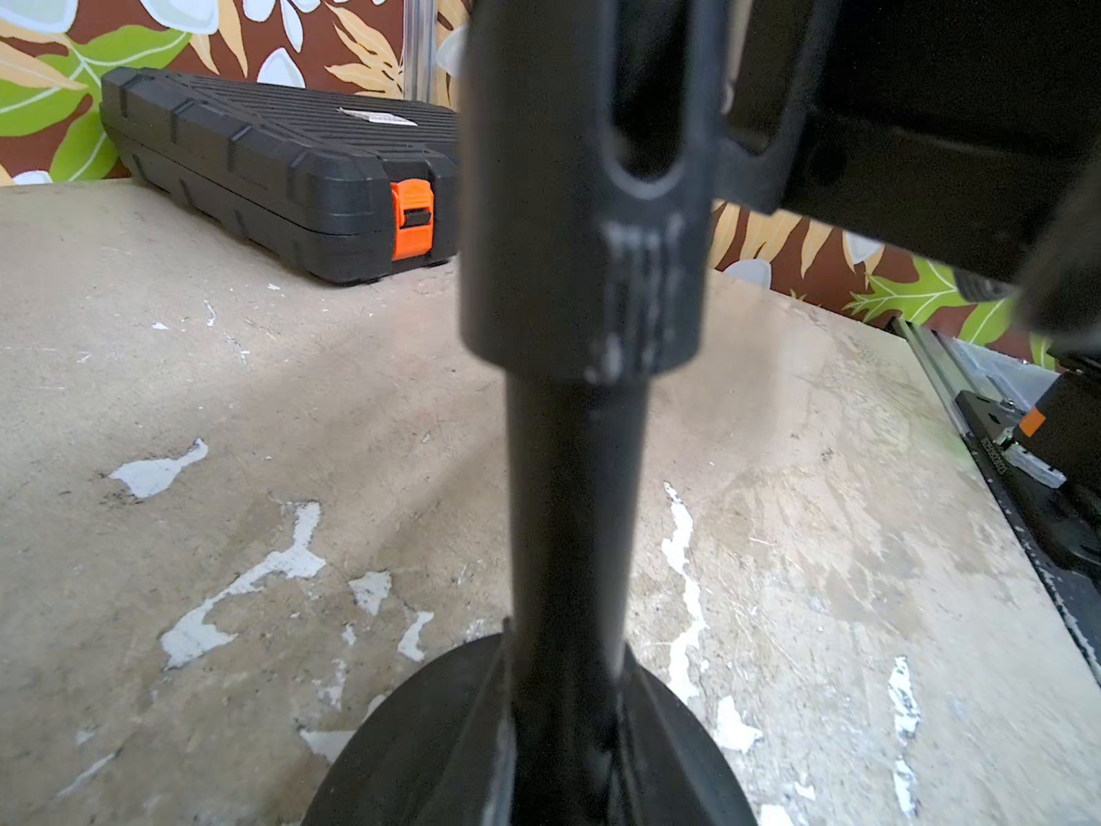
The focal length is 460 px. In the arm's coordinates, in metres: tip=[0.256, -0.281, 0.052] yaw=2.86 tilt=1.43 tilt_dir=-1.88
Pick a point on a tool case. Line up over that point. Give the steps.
Tool case: at (322, 173)
Spot straight below the gripper: (527, 781)
Gap right in the picture ≈ -0.155 m
Gap up in the picture ≈ 0.256 m
Picture right, in the arm's axes = (cos(yaw), sin(yaw)) = (cos(2.86), sin(2.86)) = (-0.961, 0.278)
Picture up, in the arm's axes = (-sin(yaw), cos(yaw)) = (-0.278, -0.961)
Move = gap right × picture right + gap up × picture up = -0.155 × (-0.961, 0.278) + 0.256 × (-0.278, -0.961) = (0.078, -0.289) m
Goal = tip + move = (0.256, -0.281) + (0.078, -0.289) = (0.334, -0.570) m
Length of the move = √(0.078² + (-0.289)²) = 0.299 m
Lined up to begin with (within 0.02 m)? 0.299 ≥ 0.02, so no
